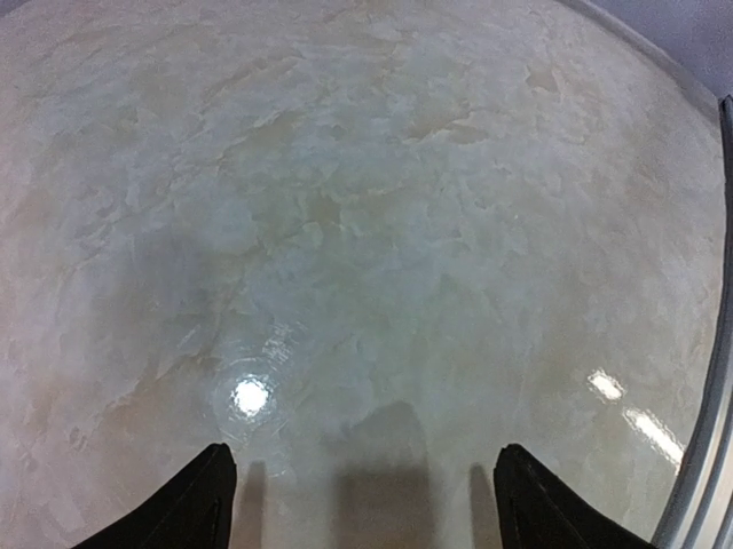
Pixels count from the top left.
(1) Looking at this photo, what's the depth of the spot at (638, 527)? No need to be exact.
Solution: The spot at (638, 527) sits about 12 centimeters away.
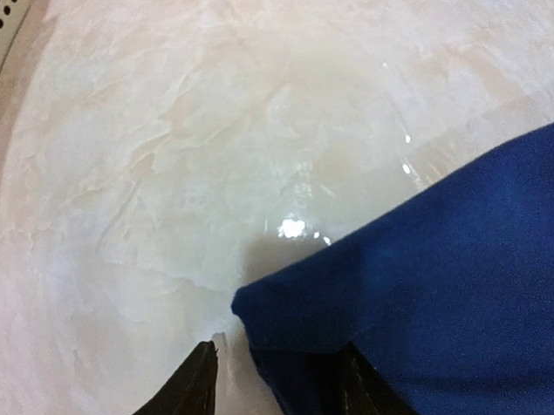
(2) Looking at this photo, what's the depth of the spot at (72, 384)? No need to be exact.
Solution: The spot at (72, 384) sits about 11 centimeters away.
